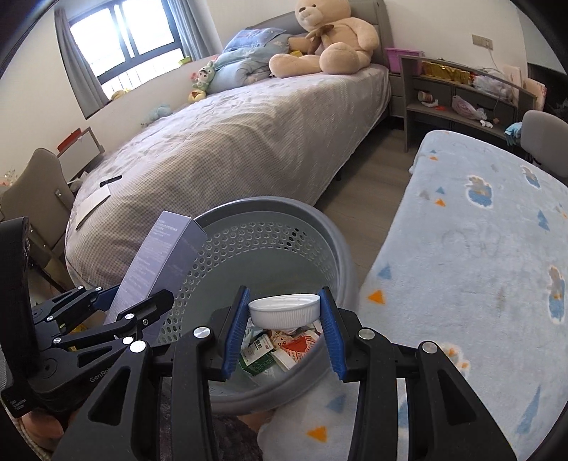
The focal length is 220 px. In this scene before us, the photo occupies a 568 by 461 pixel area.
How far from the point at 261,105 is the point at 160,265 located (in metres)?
0.584

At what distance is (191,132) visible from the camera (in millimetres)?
498

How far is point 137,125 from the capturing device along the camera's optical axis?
1.285 meters

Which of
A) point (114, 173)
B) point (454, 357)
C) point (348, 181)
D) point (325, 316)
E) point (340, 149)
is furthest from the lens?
point (348, 181)

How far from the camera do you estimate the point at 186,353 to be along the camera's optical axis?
0.208 feet

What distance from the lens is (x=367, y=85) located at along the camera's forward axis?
2.859ft

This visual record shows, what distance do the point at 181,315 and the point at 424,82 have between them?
1660 millimetres

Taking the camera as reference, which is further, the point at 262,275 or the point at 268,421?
the point at 262,275

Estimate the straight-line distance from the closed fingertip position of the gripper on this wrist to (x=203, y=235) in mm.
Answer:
99

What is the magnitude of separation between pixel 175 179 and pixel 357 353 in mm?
468

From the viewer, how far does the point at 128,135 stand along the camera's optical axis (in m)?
1.263

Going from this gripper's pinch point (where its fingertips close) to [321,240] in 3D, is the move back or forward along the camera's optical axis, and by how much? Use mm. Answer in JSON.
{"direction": "forward", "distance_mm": 111}

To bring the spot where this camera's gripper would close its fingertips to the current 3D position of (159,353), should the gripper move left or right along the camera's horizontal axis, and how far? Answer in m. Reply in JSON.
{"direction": "left", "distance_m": 0.052}

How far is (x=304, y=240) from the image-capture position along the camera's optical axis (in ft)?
0.936

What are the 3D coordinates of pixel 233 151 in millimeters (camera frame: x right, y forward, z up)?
(-128, 499, 214)

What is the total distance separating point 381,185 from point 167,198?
0.911m

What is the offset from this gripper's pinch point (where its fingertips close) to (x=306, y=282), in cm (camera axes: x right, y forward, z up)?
(3.4, 21.2, -3.4)

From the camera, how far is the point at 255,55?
45.35 inches

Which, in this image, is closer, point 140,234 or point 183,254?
point 183,254

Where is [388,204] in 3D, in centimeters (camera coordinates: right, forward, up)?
(45.3, 86.7, 14.5)

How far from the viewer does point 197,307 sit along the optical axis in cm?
32.3

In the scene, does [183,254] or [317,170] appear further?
[317,170]

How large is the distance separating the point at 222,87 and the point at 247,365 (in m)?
1.724

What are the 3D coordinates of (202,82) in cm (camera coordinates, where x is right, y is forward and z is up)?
(-65.7, 132.7, 123.9)

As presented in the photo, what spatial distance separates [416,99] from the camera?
3.220ft

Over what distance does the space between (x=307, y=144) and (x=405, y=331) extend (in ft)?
2.159

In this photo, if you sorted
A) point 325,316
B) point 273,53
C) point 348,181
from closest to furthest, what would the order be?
point 325,316 < point 348,181 < point 273,53
